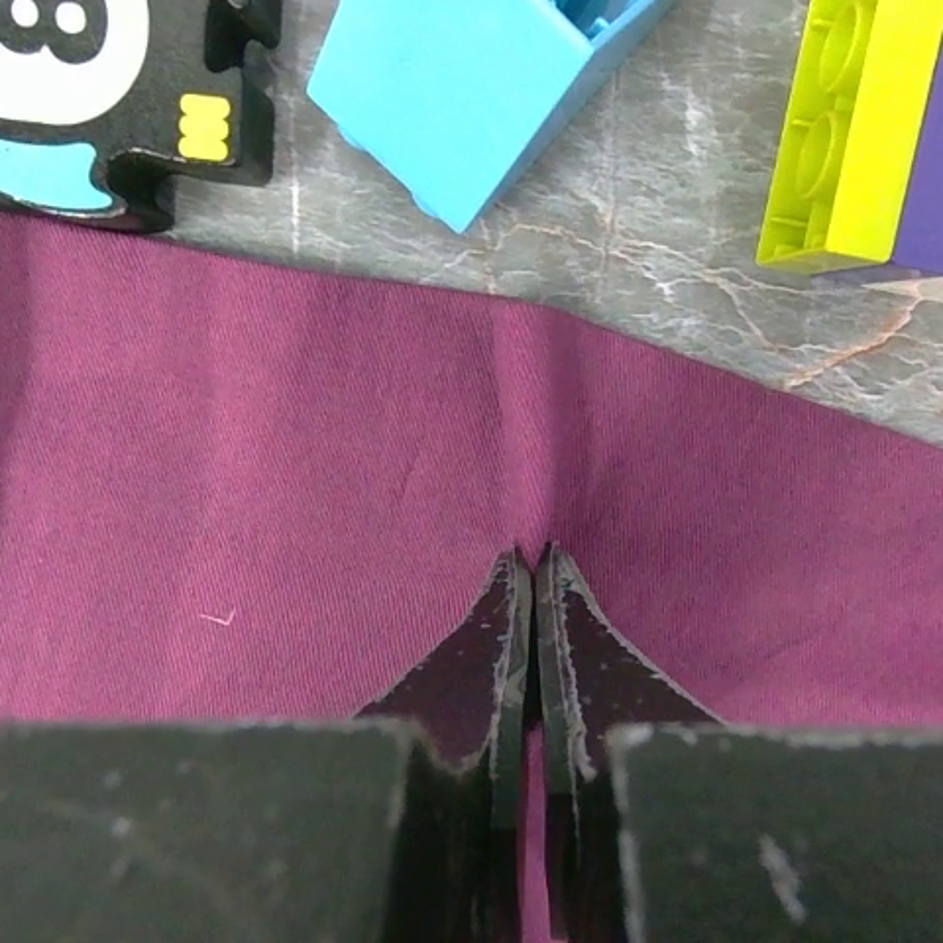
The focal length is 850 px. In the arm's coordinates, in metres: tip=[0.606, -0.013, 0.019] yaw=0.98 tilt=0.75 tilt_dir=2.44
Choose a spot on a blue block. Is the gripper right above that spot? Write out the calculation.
Blue block: at (454, 79)
Going straight down, the gripper lands at: (534, 562)
Offset right in the image ≈ -0.013 m
Offset up in the image ≈ 0.075 m
Image right, in the arm's axes = (cos(yaw), sin(yaw)) = (cos(0.98), sin(0.98)) = (0.557, 0.830)
Image up, in the arm's axes = (-sin(yaw), cos(yaw)) = (-0.830, 0.557)
Move = offset right × image right + offset up × image up = -0.013 × (0.557, 0.830) + 0.075 × (-0.830, 0.557) = (-0.069, 0.031) m
Goal = tip + move = (0.606, -0.013) + (-0.069, 0.031) = (0.537, 0.018) m
Length of the move = √((-0.069)² + 0.031²) = 0.076 m
Lined up (within 0.02 m)? 0.076 ≥ 0.02, so no
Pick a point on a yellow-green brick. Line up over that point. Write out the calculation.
Yellow-green brick: at (871, 44)
Going straight down, the gripper lands at: (534, 562)
Offset right in the image ≈ 0.042 m
Offset up in the image ≈ 0.079 m
Image right, in the arm's axes = (cos(yaw), sin(yaw)) = (cos(0.98), sin(0.98)) = (0.557, 0.830)
Image up, in the arm's axes = (-sin(yaw), cos(yaw)) = (-0.830, 0.557)
Move = offset right × image right + offset up × image up = 0.042 × (0.557, 0.830) + 0.079 × (-0.830, 0.557) = (-0.042, 0.079) m
Goal = tip + move = (0.606, -0.013) + (-0.042, 0.079) = (0.564, 0.066) m
Length of the move = √((-0.042)² + 0.079²) = 0.089 m
Lined up before the move (within 0.02 m)? 0.089 ≥ 0.02, so no
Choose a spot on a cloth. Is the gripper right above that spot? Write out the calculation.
Cloth: at (160, 470)
Going straight down, the gripper lands at: (534, 562)
Offset right in the image ≈ -0.065 m
Offset up in the image ≈ 0.018 m
Image right, in the arm's axes = (cos(yaw), sin(yaw)) = (cos(0.98), sin(0.98)) = (0.557, 0.830)
Image up, in the arm's axes = (-sin(yaw), cos(yaw)) = (-0.830, 0.557)
Move = offset right × image right + offset up × image up = -0.065 × (0.557, 0.830) + 0.018 × (-0.830, 0.557) = (-0.051, -0.044) m
Goal = tip + move = (0.606, -0.013) + (-0.051, -0.044) = (0.555, -0.057) m
Length of the move = √((-0.051)² + (-0.044)²) = 0.067 m
Lined up (within 0.02 m)? 0.067 ≥ 0.02, so no
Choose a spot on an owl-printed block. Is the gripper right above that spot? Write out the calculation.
Owl-printed block: at (38, 103)
Going straight down, the gripper lands at: (534, 562)
Offset right in the image ≈ -0.073 m
Offset up in the image ≈ 0.074 m
Image right, in the arm's axes = (cos(yaw), sin(yaw)) = (cos(0.98), sin(0.98)) = (0.557, 0.830)
Image up, in the arm's axes = (-sin(yaw), cos(yaw)) = (-0.830, 0.557)
Move = offset right × image right + offset up × image up = -0.073 × (0.557, 0.830) + 0.074 × (-0.830, 0.557) = (-0.102, -0.019) m
Goal = tip + move = (0.606, -0.013) + (-0.102, -0.019) = (0.504, -0.032) m
Length of the move = √((-0.102)² + (-0.019)²) = 0.104 m
Lined up (within 0.02 m)? 0.104 ≥ 0.02, so no
